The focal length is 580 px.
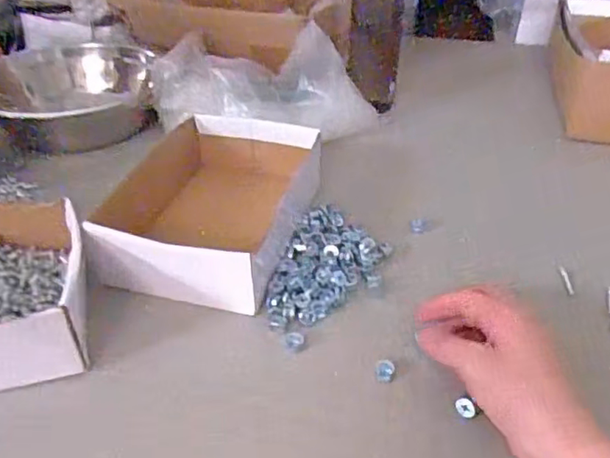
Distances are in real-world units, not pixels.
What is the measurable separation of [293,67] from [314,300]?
14.18 inches

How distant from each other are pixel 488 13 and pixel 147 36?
60.1 cm

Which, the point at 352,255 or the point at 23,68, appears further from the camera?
the point at 23,68

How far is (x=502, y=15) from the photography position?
3.395 feet

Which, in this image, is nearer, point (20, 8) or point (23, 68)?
point (23, 68)

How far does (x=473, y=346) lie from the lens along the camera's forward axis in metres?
0.39

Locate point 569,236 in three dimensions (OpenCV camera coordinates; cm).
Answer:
(26.4, 0.8, 57.8)

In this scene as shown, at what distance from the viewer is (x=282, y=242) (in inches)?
22.02

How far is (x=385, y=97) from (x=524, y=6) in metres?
0.42

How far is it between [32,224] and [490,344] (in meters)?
0.43

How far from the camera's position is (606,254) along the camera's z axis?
21.72 inches

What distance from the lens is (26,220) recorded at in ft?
1.82

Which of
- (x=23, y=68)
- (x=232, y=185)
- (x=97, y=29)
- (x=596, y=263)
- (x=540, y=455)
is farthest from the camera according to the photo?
(x=97, y=29)

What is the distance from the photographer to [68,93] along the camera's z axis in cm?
79.5

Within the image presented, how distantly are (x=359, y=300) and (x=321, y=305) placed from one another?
1.36 inches

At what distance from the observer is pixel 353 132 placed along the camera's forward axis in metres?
0.70

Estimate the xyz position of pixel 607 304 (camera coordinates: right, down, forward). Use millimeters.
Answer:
(259, 65, 496)

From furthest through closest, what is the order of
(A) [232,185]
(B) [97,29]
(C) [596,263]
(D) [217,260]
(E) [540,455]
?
(B) [97,29], (A) [232,185], (C) [596,263], (D) [217,260], (E) [540,455]

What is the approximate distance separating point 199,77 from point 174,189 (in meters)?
0.15

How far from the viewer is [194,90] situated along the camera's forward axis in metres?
0.69

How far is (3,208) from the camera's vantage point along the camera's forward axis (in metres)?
0.56

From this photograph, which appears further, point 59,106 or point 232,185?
point 59,106

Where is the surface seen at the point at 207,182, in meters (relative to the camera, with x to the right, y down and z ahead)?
(-0.109, -0.051, 0.643)
